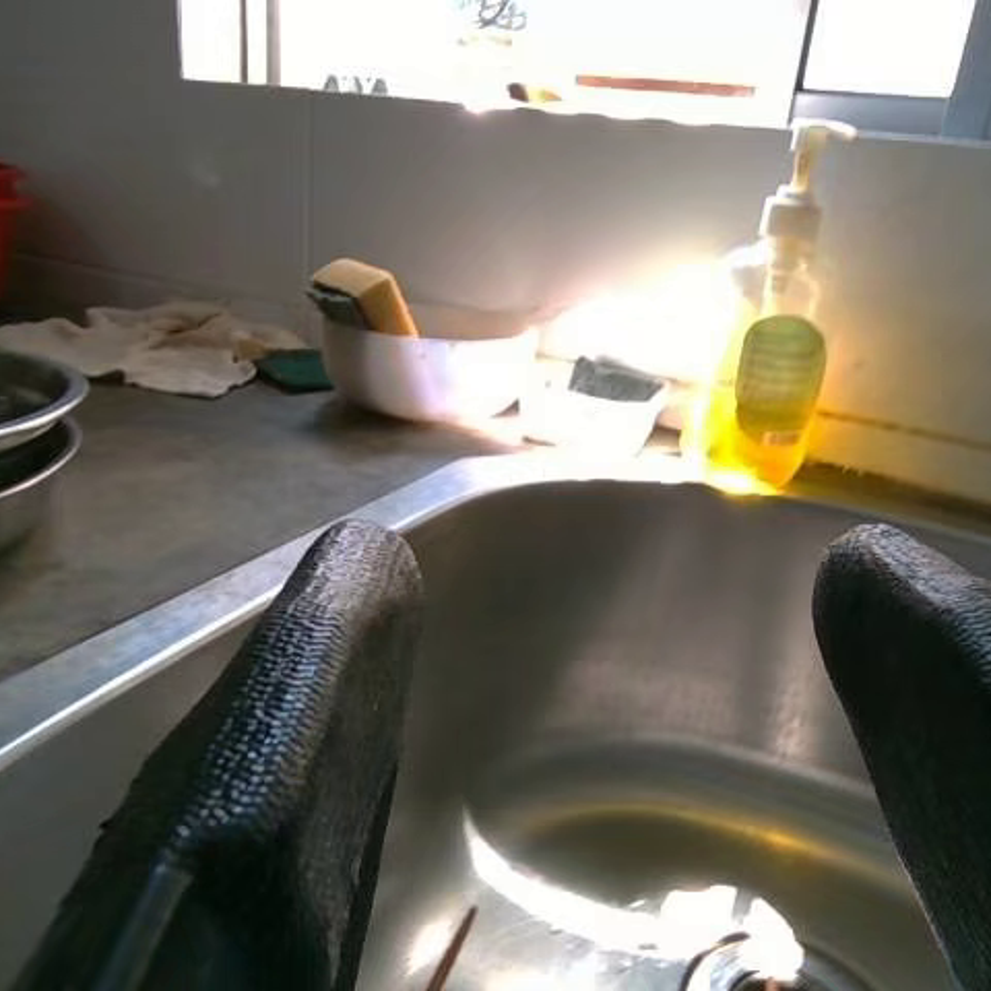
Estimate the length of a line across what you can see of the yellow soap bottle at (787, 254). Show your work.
Real span ≈ 18.7 cm
Opposite edges: (734, 483), (818, 123)
Apparent span = √((818 - 734)² + (483 - 123)²) = 370 px
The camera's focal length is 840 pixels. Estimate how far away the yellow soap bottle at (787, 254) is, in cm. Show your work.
Distance from the camera = focal length · real span / apparent span = 840 · 18.7 / 370 = 42.5 cm
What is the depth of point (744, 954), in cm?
41.9
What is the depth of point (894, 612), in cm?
8.5
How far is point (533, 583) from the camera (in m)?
0.439
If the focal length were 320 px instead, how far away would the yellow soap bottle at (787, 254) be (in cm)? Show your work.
Distance from the camera = focal length · real span / apparent span = 320 · 18.7 / 370 = 16.2 cm
